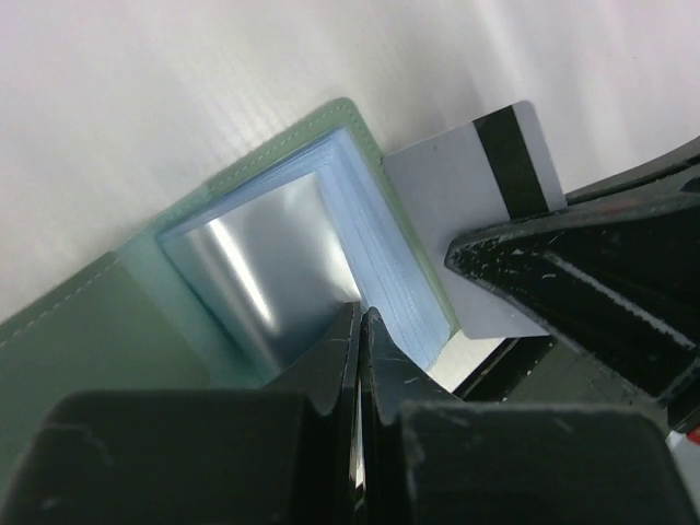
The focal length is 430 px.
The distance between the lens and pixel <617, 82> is 21.4 centimeters.
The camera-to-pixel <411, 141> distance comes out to 16.4 centimeters.
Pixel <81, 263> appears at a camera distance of 12.1 centimeters.
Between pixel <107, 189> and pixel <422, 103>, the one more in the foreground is pixel <107, 189>.
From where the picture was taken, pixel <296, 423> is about 3.5 centimeters away.
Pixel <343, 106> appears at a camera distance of 15.0 centimeters.
